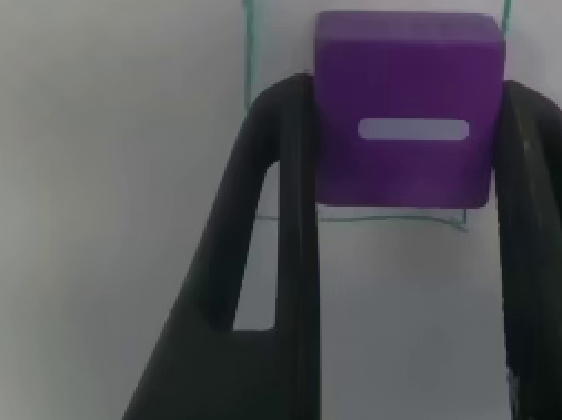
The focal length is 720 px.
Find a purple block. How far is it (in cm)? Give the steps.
Position in the image: (407, 63)
Edge pixels: (410, 14), (410, 205)
Span in the image = 205 - 14 = 191 px
Physical span: about 3.2 cm
Depth = focal length * physical span / span in the image = 720 * 3.2 / 191 = 12.1 cm
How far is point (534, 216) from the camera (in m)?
0.095
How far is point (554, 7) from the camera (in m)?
0.124
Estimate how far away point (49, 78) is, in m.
0.126
